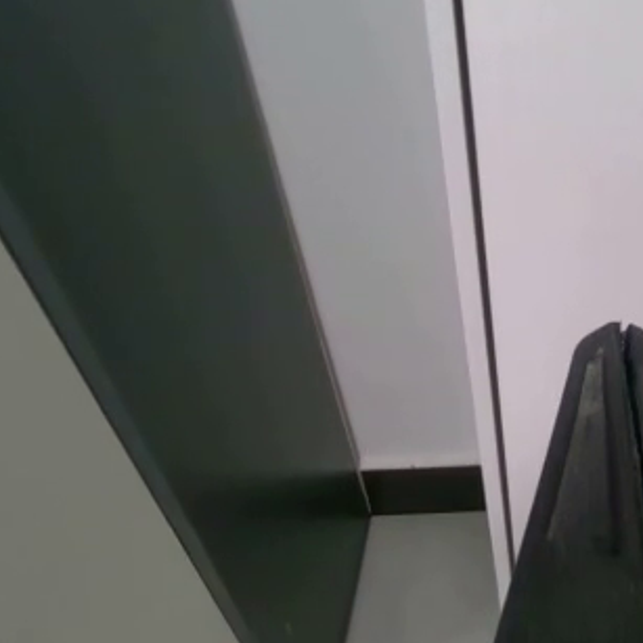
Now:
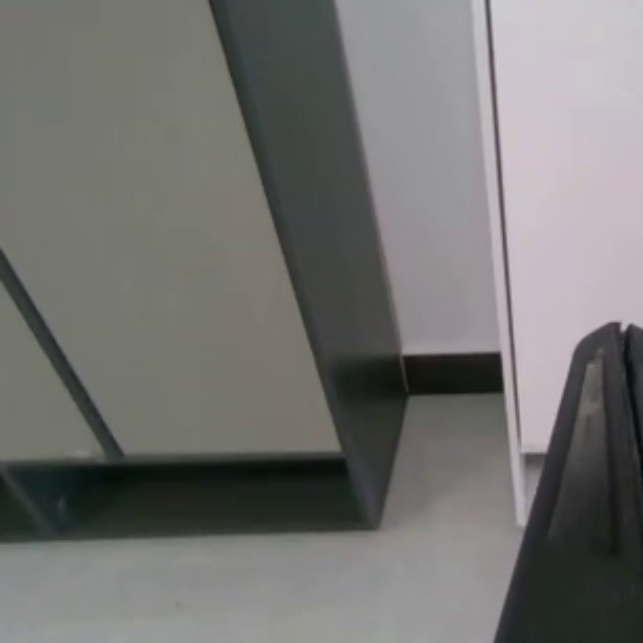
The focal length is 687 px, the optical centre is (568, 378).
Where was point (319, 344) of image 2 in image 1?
[206, 549]
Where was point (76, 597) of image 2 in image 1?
out of view
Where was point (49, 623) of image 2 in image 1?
out of view
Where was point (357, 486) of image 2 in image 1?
out of view
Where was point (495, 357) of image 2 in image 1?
[478, 466]
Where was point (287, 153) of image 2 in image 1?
[121, 268]
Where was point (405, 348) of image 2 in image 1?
[364, 462]
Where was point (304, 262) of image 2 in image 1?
[167, 437]
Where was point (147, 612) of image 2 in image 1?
out of view
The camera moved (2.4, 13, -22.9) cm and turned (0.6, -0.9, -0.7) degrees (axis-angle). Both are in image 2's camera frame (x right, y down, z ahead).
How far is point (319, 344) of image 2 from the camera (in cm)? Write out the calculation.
Same point in image 1: (206, 549)
Lens distortion: small
Corrected for the turn = (206, 549) rotated by (-0.6, 0.9, 0.7) degrees = (217, 551)
Shift in y = 551 - 344 = 207 px
Pixels from centre = 551 - 378 = 173 px
Depth = (focal length * move down - pixels from centre * move ahead) / shift = (687 * 13 - 173 * (-22.9)) / 207 = (8931 - (-3961.7)) / 207 = 12892.7 / 207 = 62.3 cm
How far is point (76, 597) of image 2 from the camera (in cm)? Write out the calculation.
Same point in image 1: out of view, so can't triangulate
Depth: about 72.1 cm
